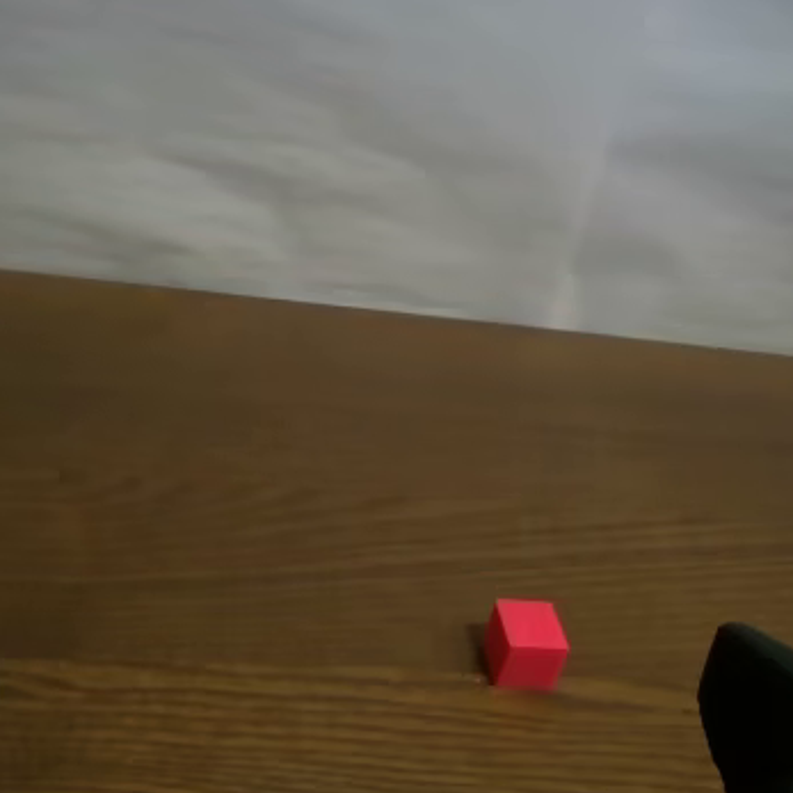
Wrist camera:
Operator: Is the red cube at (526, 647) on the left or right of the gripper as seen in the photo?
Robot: Right.
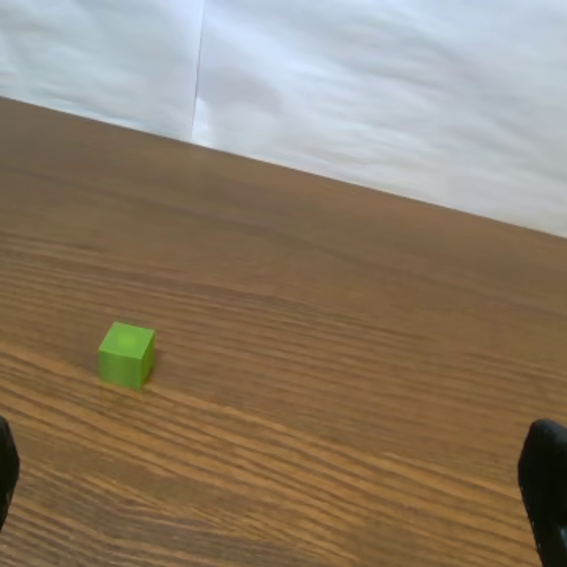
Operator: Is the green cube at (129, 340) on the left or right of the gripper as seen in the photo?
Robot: Left.
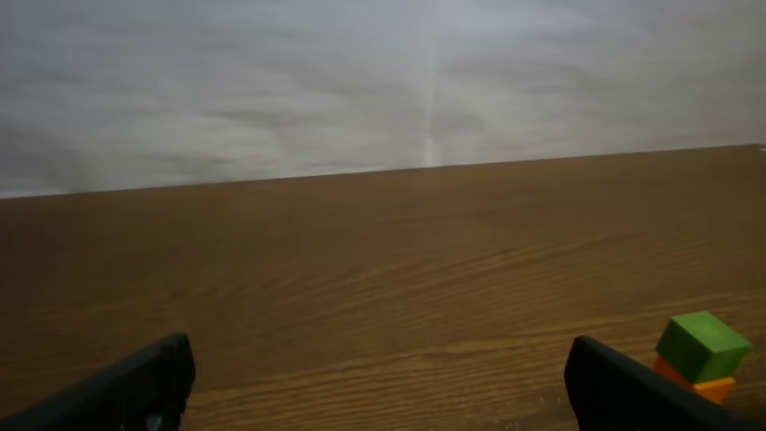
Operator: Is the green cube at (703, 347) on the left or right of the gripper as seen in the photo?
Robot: Right.
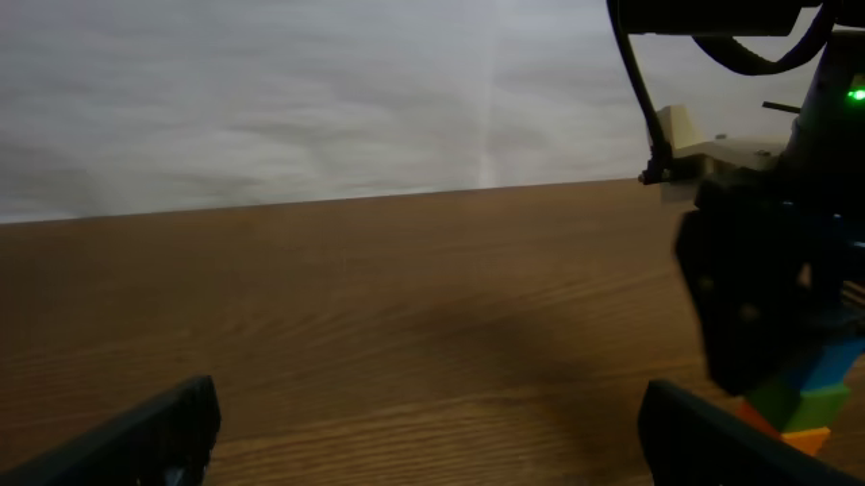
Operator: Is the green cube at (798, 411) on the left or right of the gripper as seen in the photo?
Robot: Right.
